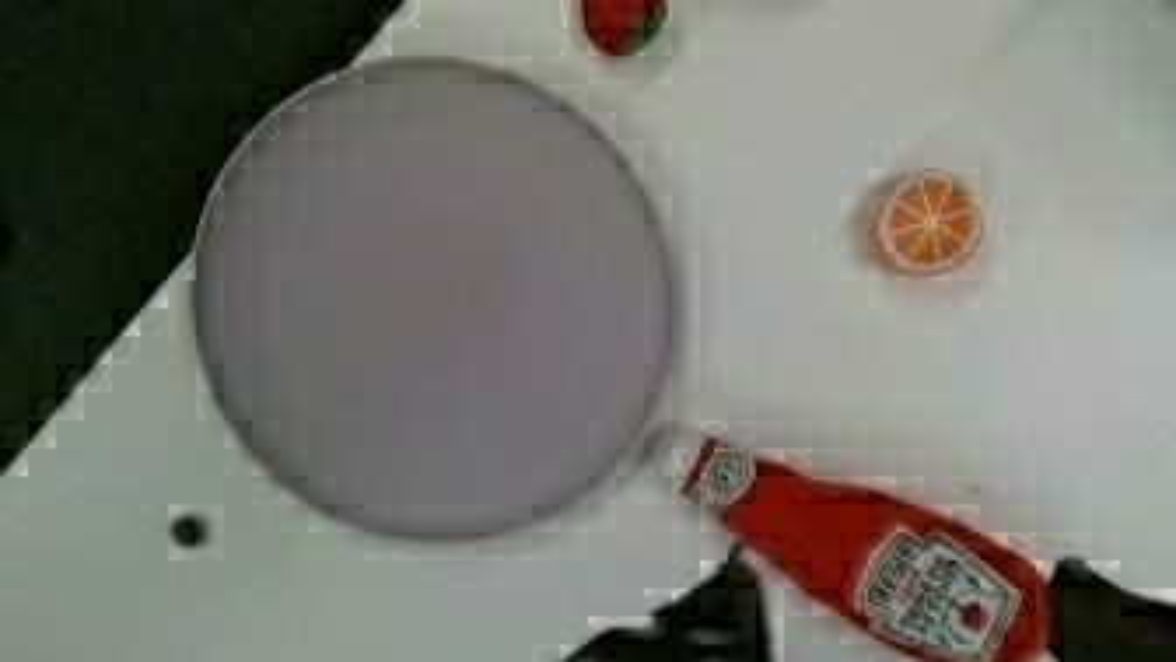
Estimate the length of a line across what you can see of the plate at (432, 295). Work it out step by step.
Actual span ≈ 24.3 cm
Edges: (194, 297), (673, 297)
Apparent span = 673 - 194 = 479 px
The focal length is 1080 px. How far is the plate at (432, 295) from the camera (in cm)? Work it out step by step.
Distance from the camera = focal length · actual span / apparent span = 1080 · 24.3 / 479 = 54.8 cm
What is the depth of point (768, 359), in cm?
57.7
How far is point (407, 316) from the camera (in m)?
0.553
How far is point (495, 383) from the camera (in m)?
0.557
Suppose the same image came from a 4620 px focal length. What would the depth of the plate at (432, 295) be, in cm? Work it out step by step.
Distance from the camera = focal length · actual span / apparent span = 4620 · 24.3 / 479 = 234.4 cm
